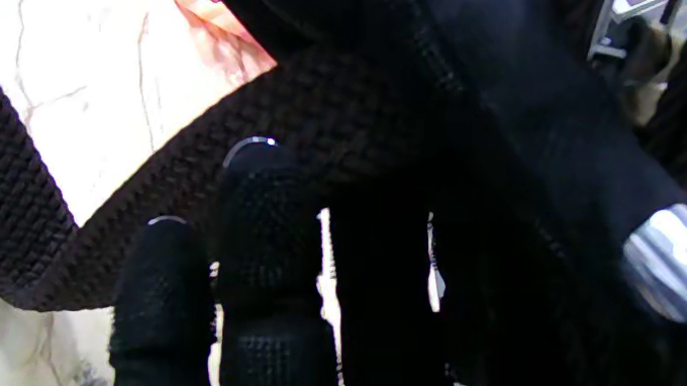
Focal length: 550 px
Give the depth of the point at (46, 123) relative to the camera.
24.1 cm
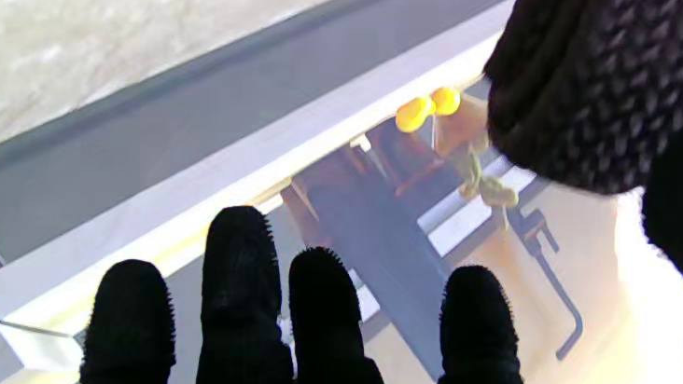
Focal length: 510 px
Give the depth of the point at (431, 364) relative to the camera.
46.9 cm
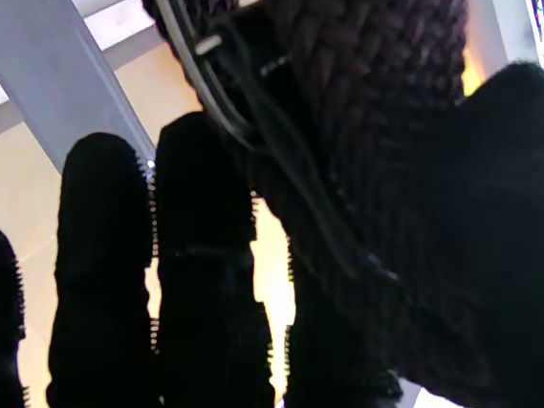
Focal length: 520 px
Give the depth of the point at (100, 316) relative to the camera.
9.4 cm
